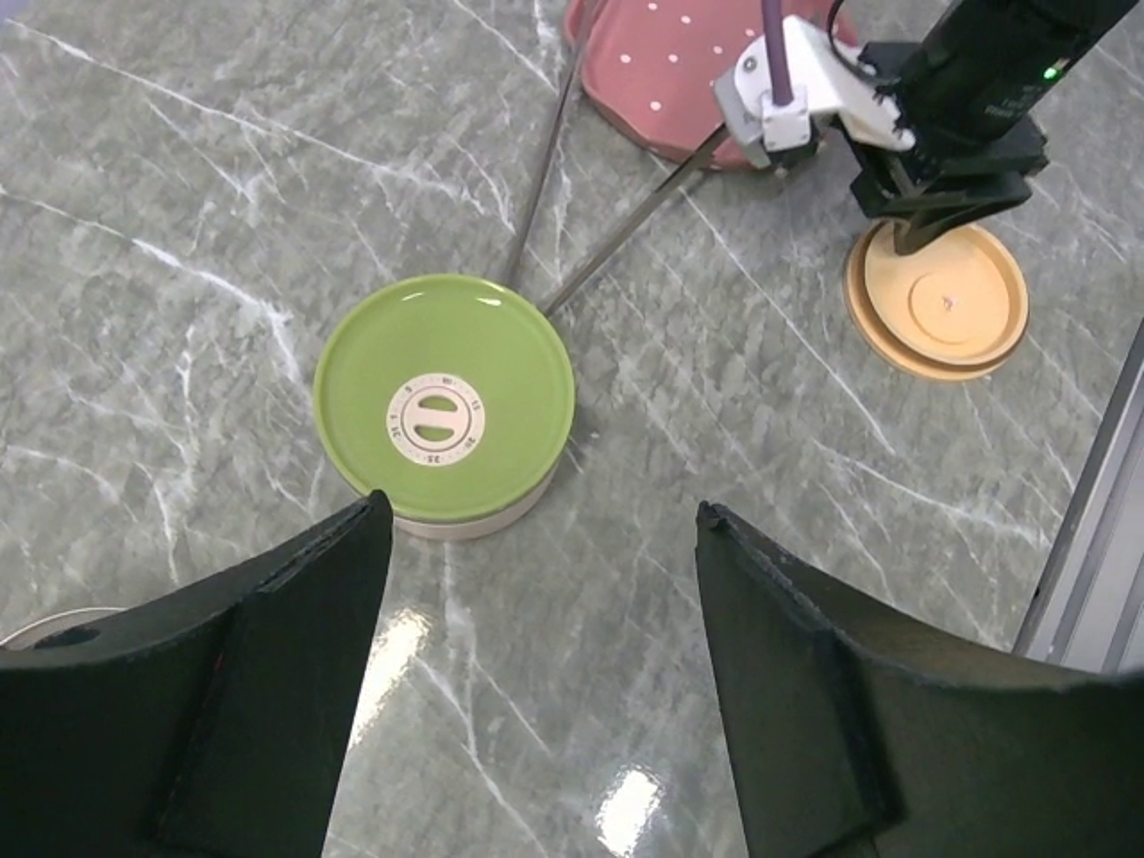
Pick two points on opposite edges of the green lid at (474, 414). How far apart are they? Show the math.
True size ≈ 11.4 cm
Opposite edges: (336, 329), (553, 464)
Apparent size = √((553 − 336)² + (464 − 329)²) = 256 px
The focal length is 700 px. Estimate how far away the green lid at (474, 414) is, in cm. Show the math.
Depth = focal length × true size / apparent size = 700 × 11.4 / 256 = 31.2 cm
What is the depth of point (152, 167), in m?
0.411
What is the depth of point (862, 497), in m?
0.393
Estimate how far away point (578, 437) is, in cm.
38.7
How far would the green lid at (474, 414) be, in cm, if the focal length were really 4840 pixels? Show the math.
Depth = focal length × true size / apparent size = 4840 × 11.4 / 256 = 215.5 cm
